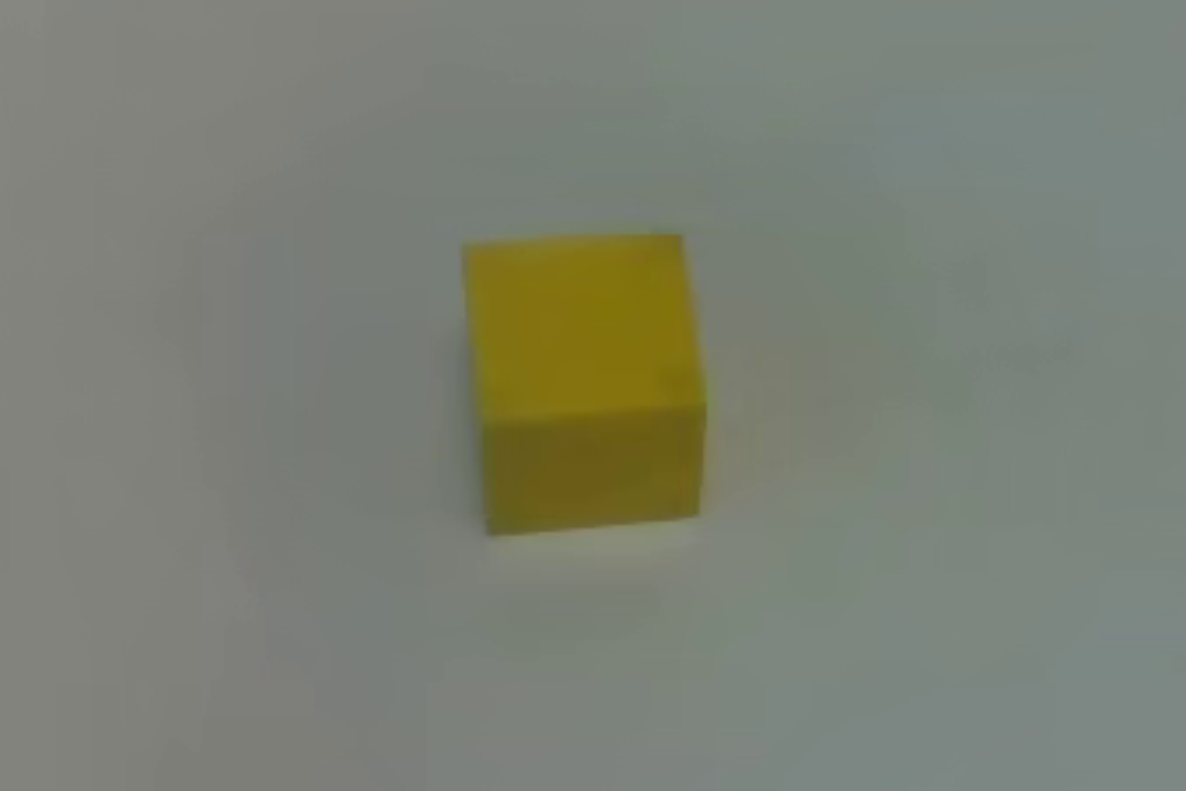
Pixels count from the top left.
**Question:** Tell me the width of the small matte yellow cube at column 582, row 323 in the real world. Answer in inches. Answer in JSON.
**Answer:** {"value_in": 1.5}

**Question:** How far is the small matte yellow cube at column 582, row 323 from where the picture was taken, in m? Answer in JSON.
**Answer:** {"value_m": 0.369}

